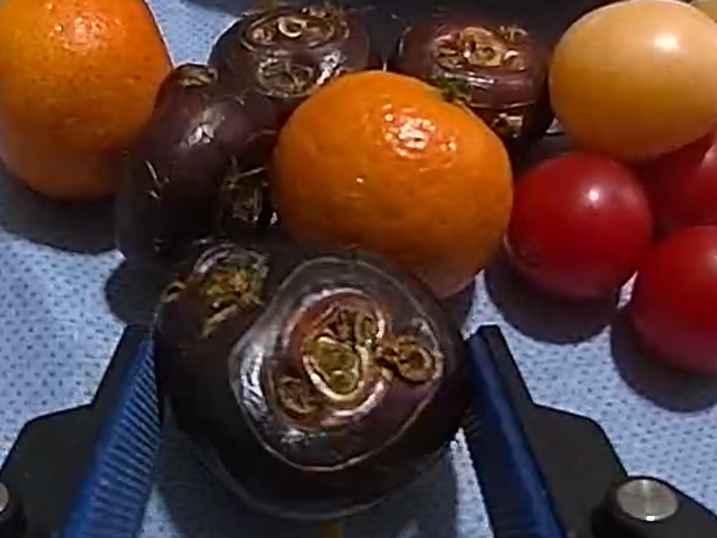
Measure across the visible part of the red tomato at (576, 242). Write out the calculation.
True size ≈ 2.8 cm
Edges: (567, 297), (593, 155)
Size in the image = √((593 − 567)² + (297 − 155)²) = 144 px
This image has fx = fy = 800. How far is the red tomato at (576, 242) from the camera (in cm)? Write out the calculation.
Distance from the camera = focal length × true size / size in the image = 800 × 2.8 / 144 = 15.6 cm
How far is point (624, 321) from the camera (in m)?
0.16
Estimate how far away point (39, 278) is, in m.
0.15
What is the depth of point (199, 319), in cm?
11.2
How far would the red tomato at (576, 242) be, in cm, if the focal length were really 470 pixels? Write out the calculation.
Distance from the camera = focal length × true size / size in the image = 470 × 2.8 / 144 = 9.1 cm
